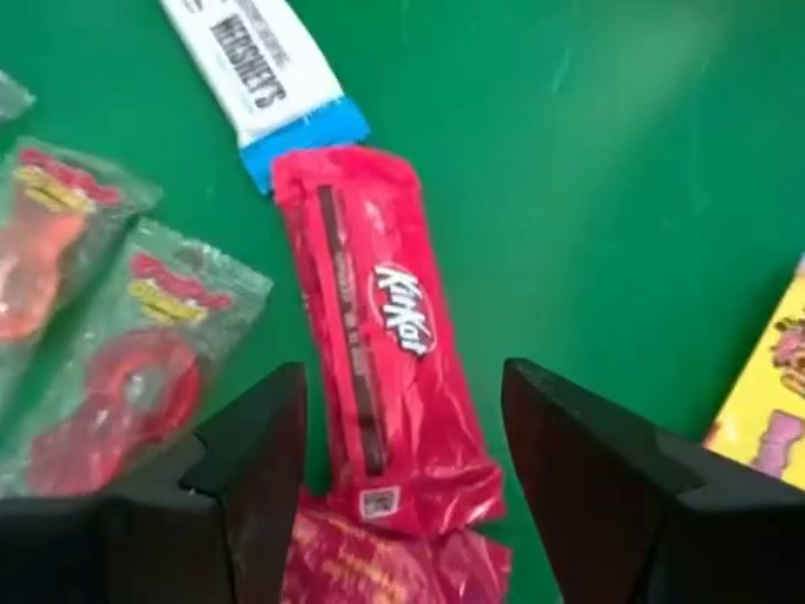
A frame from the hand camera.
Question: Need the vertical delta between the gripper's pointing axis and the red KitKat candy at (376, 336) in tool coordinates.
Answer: up by 8 mm

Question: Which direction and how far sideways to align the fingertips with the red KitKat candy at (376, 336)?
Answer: left by 5 mm

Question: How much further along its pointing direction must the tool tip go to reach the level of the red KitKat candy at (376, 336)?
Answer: roughly 9 mm

